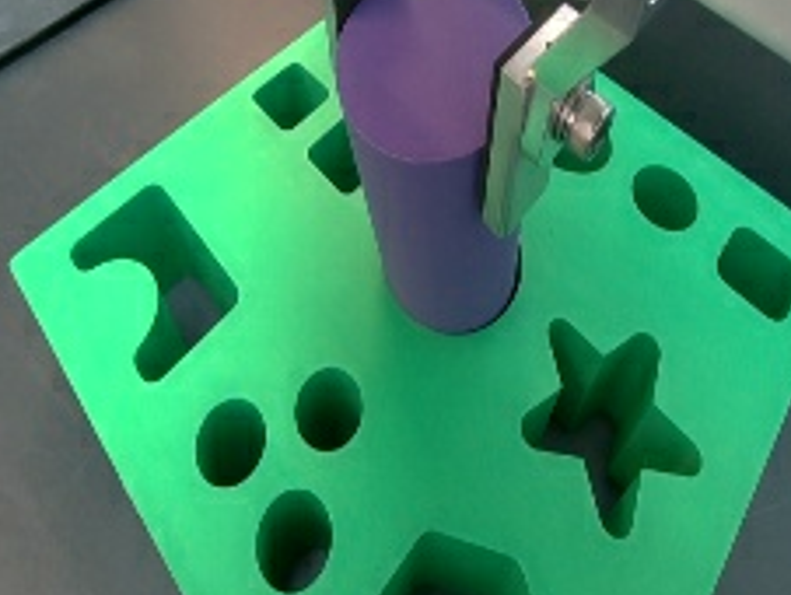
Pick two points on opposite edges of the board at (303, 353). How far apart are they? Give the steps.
Actual size ≈ 25.6 cm
Edge pixels: (29, 306), (774, 434)
Size in pixels = sqrt((774 - 29)^2 + (434 - 306)^2) = 756 px
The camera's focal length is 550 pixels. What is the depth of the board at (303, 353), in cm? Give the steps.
Distance = focal length * actual size / size in pixels = 550 * 25.6 / 756 = 18.6 cm
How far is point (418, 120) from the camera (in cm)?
13.0
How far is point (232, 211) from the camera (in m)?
0.215
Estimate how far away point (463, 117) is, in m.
0.129
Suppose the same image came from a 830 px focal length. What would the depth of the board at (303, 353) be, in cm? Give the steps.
Distance = focal length * actual size / size in pixels = 830 * 25.6 / 756 = 28.1 cm
